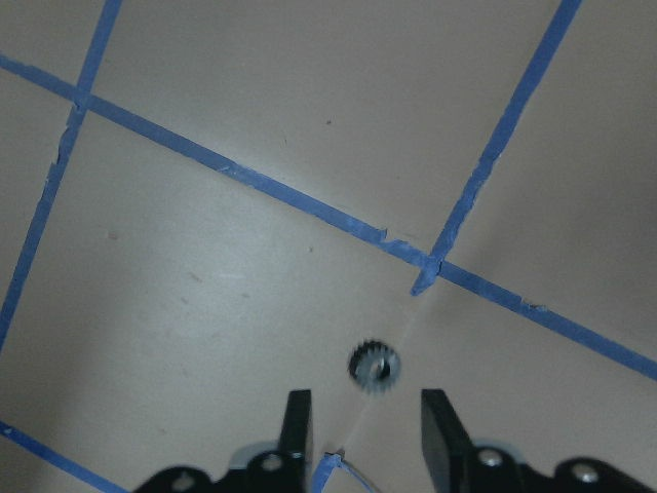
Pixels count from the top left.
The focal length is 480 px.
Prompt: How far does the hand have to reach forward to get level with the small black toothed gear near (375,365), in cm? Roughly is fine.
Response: 14 cm from the fingertips.

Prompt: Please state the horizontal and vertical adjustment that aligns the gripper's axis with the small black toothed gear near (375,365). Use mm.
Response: To line the gripper up with the small black toothed gear near (375,365) in its own frame, it should move 16 mm right and 32 mm down.

